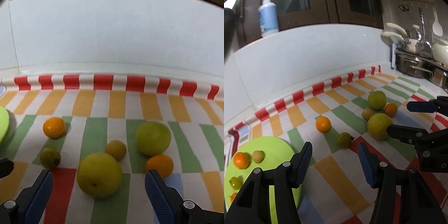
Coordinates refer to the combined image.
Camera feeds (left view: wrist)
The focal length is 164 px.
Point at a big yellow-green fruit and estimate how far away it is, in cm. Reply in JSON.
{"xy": [98, 174], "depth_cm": 15.8}
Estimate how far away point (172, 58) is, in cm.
33.5
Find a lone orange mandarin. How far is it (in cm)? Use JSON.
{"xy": [53, 127], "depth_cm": 24.2}
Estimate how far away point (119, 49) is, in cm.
34.0
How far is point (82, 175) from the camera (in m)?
0.161
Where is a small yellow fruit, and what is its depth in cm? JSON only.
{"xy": [116, 150], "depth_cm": 21.1}
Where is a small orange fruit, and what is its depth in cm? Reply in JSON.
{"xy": [159, 165], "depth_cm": 18.2}
